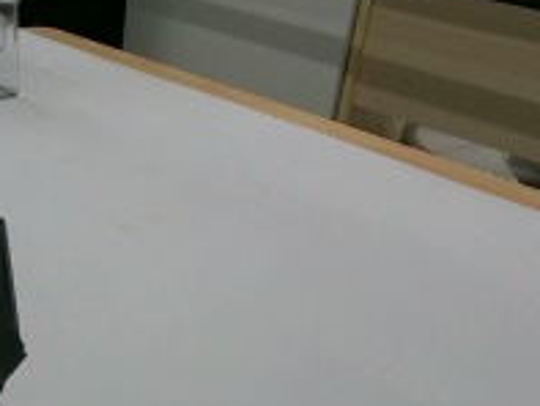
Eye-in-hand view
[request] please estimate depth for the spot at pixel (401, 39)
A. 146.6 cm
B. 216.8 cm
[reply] A.
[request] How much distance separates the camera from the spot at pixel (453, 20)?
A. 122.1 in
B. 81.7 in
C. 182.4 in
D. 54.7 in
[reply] D.
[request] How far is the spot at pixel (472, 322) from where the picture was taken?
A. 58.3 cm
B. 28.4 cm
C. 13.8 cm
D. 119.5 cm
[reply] B.
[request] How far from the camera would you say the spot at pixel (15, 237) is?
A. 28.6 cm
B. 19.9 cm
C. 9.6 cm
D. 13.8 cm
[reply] A.
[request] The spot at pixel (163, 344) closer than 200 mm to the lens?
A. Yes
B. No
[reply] B.
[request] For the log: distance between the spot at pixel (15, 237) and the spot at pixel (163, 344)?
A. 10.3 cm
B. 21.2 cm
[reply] A.
